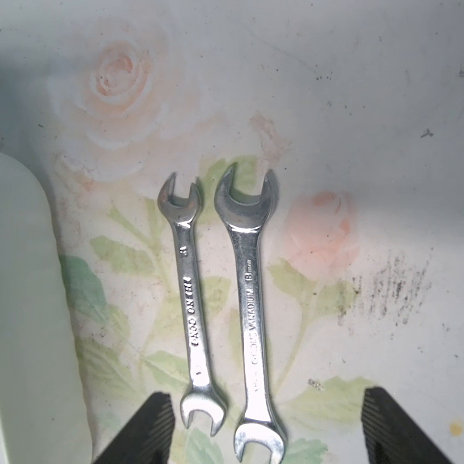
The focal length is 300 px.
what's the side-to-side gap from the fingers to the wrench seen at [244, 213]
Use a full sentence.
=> In the left-right direction, the wrench seen at [244, 213] is displaced from the claw by 0.9 cm to the left.
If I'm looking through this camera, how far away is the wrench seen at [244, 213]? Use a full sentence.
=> The wrench seen at [244, 213] is at a depth of 17.8 cm.
